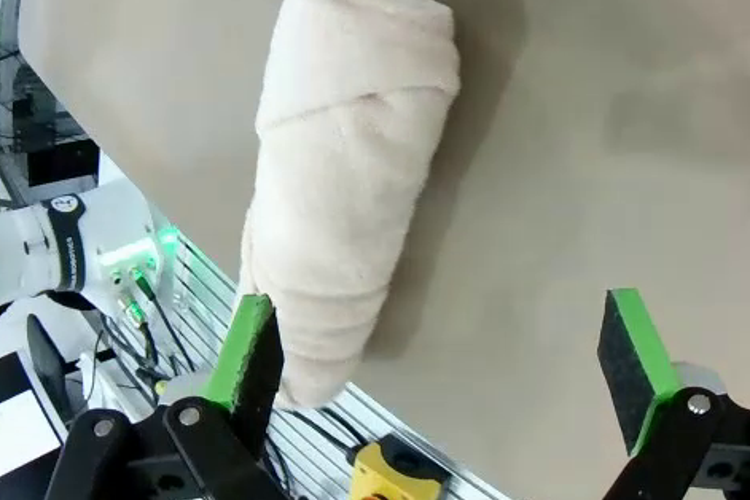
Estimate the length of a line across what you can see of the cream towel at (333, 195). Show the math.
Physical span ≈ 7.0 cm
Opposite edges: (255, 174), (411, 217)
Span in the image = √((411 - 255)² + (217 - 174)²) = 162 px
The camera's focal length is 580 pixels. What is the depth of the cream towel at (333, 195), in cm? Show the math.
Distance = focal length · physical span / span in the image = 580 · 7.0 / 162 = 25.1 cm
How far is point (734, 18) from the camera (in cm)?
19.2
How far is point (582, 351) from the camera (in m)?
0.25
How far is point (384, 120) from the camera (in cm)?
21.7
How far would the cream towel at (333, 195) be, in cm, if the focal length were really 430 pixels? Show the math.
Distance = focal length · physical span / span in the image = 430 · 7.0 / 162 = 18.6 cm
